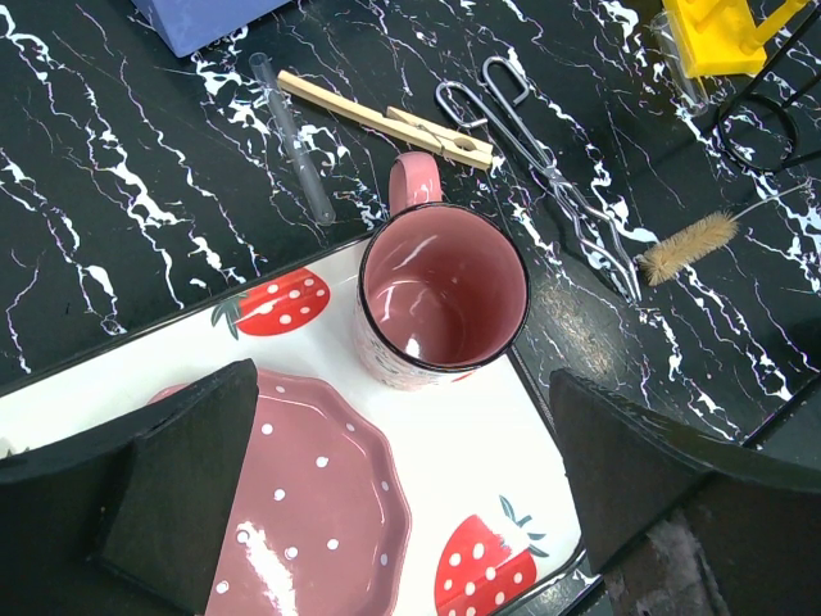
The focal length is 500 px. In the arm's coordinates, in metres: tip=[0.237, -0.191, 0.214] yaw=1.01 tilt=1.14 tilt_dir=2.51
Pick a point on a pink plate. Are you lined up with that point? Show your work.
Pink plate: pixel (317, 531)
Spot straight below the gripper: (367, 418)
Offset right in the picture ≈ -0.029 m
Offset up in the picture ≈ -0.072 m
Picture right, in the arm's axes = (cos(yaw), sin(yaw)) = (cos(1.01), sin(1.01)) = (0.532, 0.847)
Picture up, in the arm's axes = (-sin(yaw), cos(yaw)) = (-0.847, 0.532)
Move = offset right × picture right + offset up × picture up = -0.029 × (0.532, 0.847) + (-0.072) × (-0.847, 0.532) = (0.046, -0.063) m
Target = tip + move = (0.237, -0.191) + (0.046, -0.063) = (0.283, -0.254) m
Distance to move = √(0.046² + (-0.063)²) = 0.078 m
Lined up (within 0.02 m)? 0.078 ≥ 0.02, so no
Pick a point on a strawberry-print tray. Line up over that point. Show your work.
Strawberry-print tray: pixel (477, 461)
Spot straight below the gripper: (367, 418)
Offset right in the picture ≈ 0.077 m
Offset up in the picture ≈ -0.028 m
Picture right, in the arm's axes = (cos(yaw), sin(yaw)) = (cos(1.01), sin(1.01)) = (0.532, 0.847)
Picture up, in the arm's axes = (-sin(yaw), cos(yaw)) = (-0.847, 0.532)
Move = offset right × picture right + offset up × picture up = 0.077 × (0.532, 0.847) + (-0.028) × (-0.847, 0.532) = (0.065, 0.050) m
Target = tip + move = (0.237, -0.191) + (0.065, 0.050) = (0.302, -0.141) m
Distance to move = √(0.065² + 0.050²) = 0.082 m
Lined up already (within 0.02 m)? 0.082 ≥ 0.02, so no
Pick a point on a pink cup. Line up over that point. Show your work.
Pink cup: pixel (443, 276)
Spot straight below the gripper: (367, 418)
Offset right in the picture ≈ 0.045 m
Offset up in the picture ≈ 0.090 m
Picture right, in the arm's axes = (cos(yaw), sin(yaw)) = (cos(1.01), sin(1.01)) = (0.532, 0.847)
Picture up, in the arm's axes = (-sin(yaw), cos(yaw)) = (-0.847, 0.532)
Move = offset right × picture right + offset up × picture up = 0.045 × (0.532, 0.847) + 0.090 × (-0.847, 0.532) = (-0.052, 0.086) m
Target = tip + move = (0.237, -0.191) + (-0.052, 0.086) = (0.185, -0.105) m
Distance to move = √((-0.052)² + 0.086²) = 0.100 m
Lined up already (within 0.02 m)? 0.100 ≥ 0.02, so no
